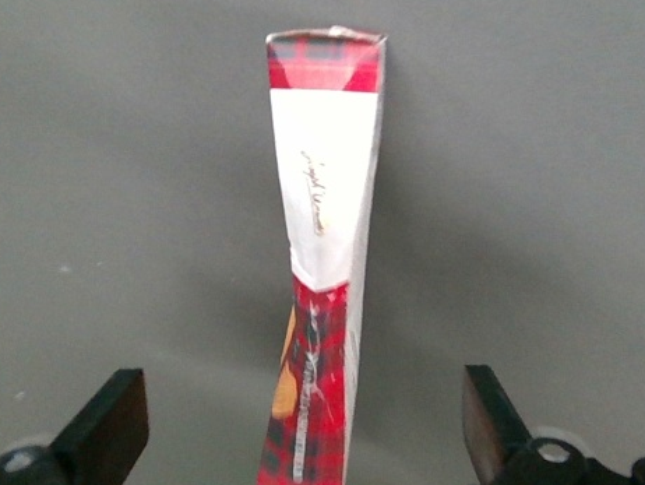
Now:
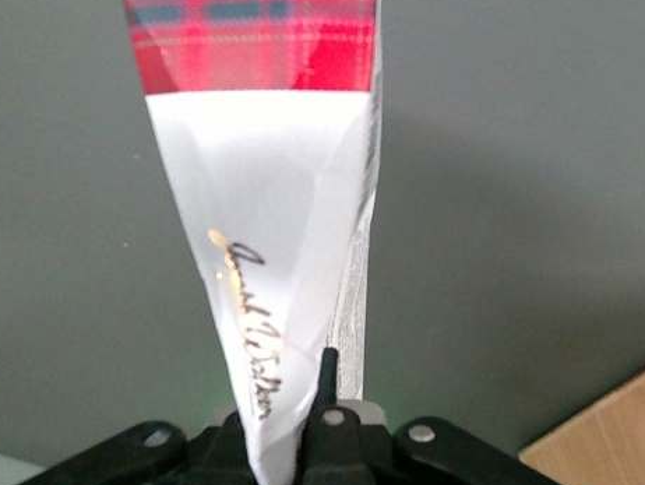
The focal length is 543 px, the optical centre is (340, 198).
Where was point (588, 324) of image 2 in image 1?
out of view
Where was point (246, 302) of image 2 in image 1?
moved
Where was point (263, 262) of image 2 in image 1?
moved
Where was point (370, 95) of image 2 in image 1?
moved
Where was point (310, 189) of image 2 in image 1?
moved
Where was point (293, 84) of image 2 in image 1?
moved
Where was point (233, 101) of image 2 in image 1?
moved
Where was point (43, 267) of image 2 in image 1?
out of view
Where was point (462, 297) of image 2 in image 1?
out of view
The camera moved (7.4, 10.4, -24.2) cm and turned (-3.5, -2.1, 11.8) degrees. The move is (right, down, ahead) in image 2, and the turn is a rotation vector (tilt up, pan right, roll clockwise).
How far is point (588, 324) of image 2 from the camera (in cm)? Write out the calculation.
In image 1: out of view, so can't triangulate
Estimated depth ≈ 62.2 cm
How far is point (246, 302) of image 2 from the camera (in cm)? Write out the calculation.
In image 1: it moved, so can't triangulate
Estimated depth ≈ 8.5 cm
